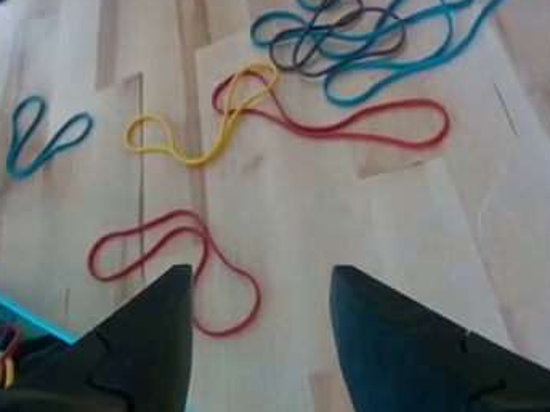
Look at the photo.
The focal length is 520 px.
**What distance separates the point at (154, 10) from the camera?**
About 405 millimeters.

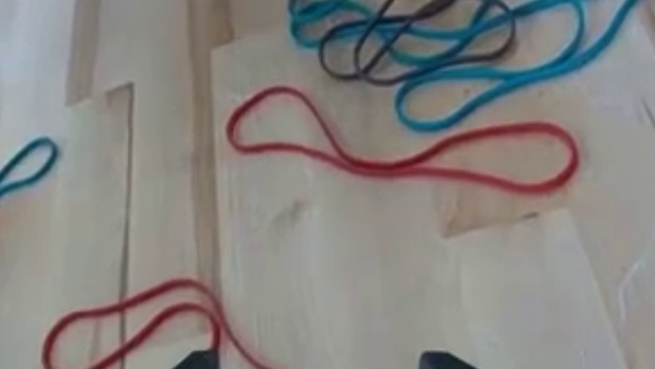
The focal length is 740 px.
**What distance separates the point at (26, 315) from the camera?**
About 314 millimeters.

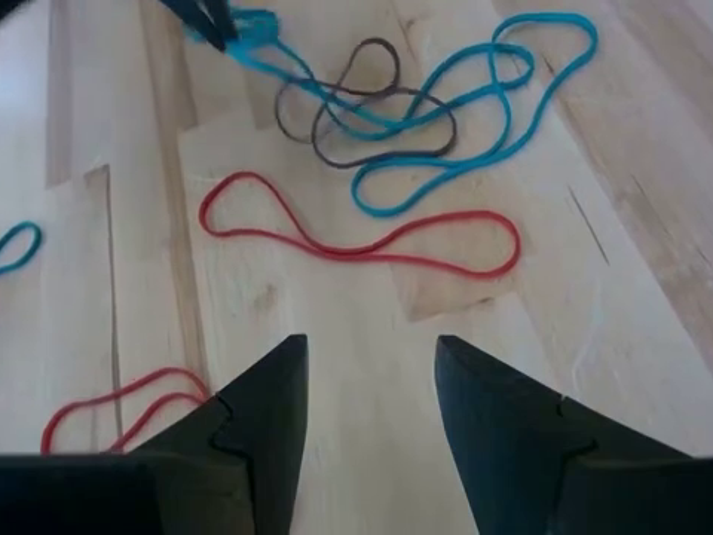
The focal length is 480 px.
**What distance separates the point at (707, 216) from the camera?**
About 183 millimeters.

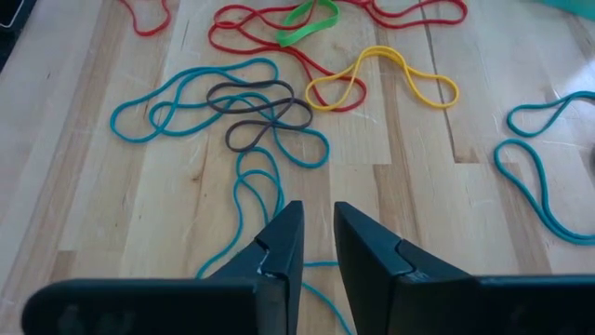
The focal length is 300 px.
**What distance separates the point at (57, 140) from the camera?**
About 226 millimeters.

